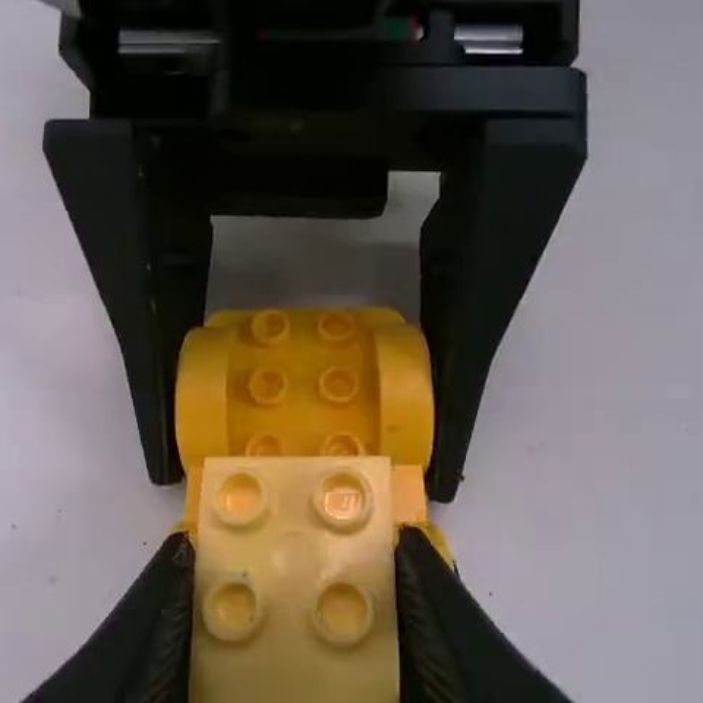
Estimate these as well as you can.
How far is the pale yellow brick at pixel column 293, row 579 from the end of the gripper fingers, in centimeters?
0.9 centimeters.
